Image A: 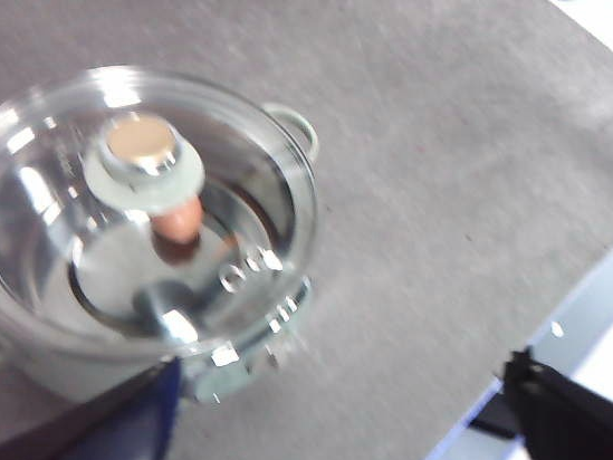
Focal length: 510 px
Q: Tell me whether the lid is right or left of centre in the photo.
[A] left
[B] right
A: A
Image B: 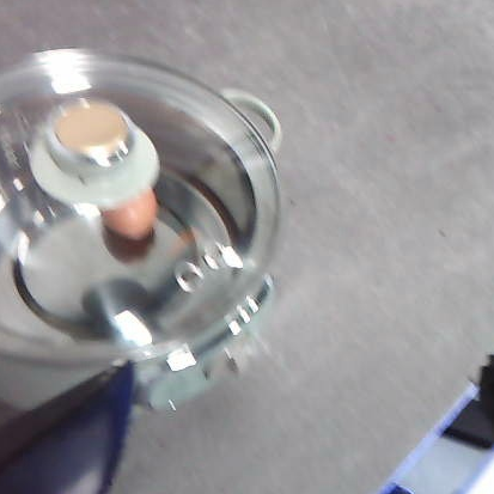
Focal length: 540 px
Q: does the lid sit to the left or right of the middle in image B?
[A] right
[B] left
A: B
